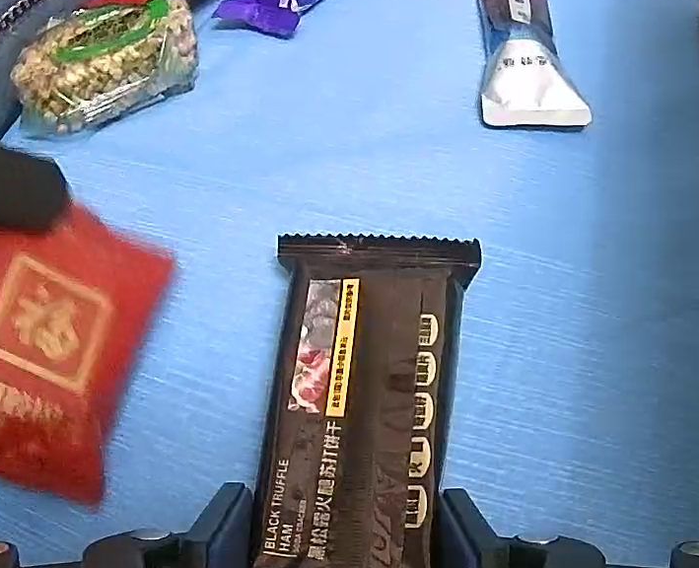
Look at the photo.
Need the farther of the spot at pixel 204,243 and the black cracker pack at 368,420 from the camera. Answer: spot at pixel 204,243
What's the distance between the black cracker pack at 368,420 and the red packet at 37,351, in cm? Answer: 8.7
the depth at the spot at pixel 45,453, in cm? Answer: 16.9
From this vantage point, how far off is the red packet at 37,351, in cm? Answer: 17.4
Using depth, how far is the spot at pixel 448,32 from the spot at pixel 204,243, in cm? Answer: 15.6
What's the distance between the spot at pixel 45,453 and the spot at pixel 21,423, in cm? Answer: 1.0
